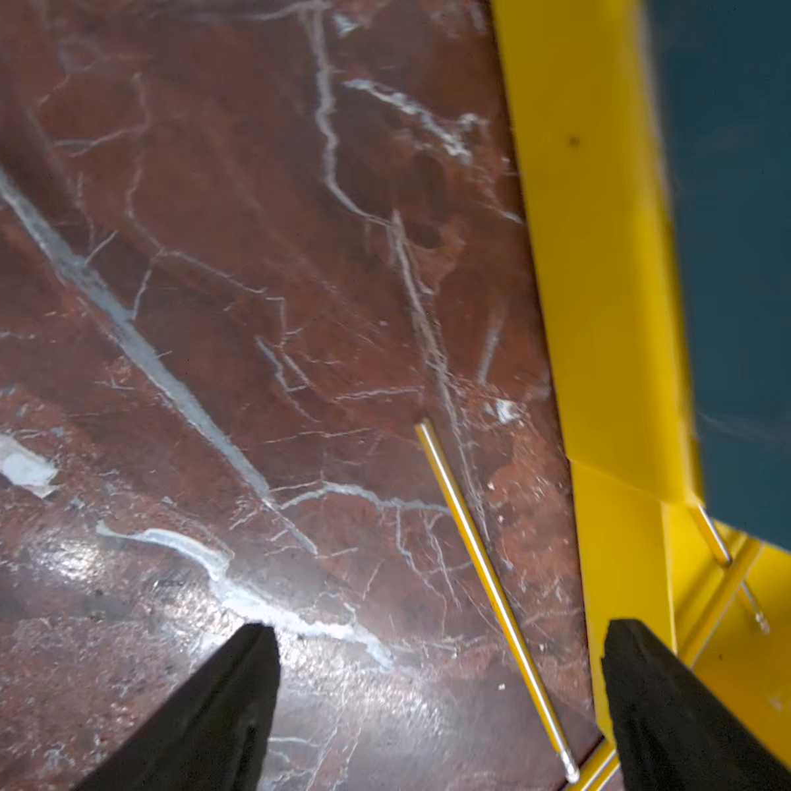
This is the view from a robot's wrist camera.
The end effector reaches the marble at x=173, y=251 with its fingertips after moving 9.6 centimeters left, 5.9 centimeters up and 10.1 centimeters forward.
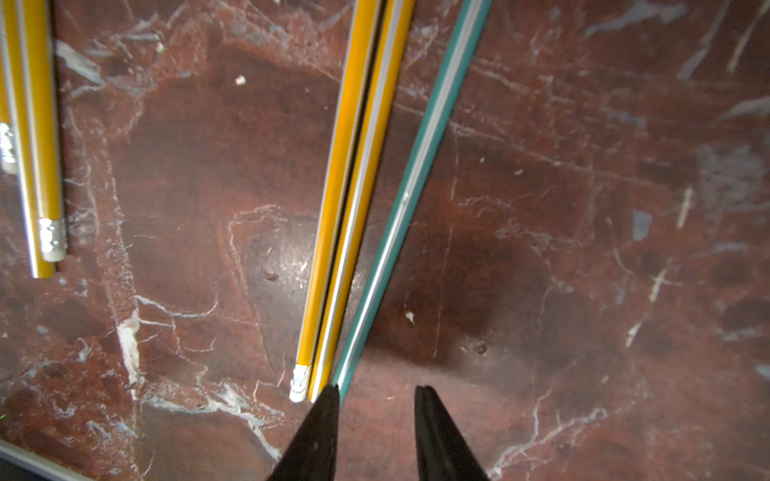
The end effector reaches the yellow pencil at x=357, y=81 with its fingertips after moving 0.6 centimeters left, 9.2 centimeters up and 3.0 centimeters forward.
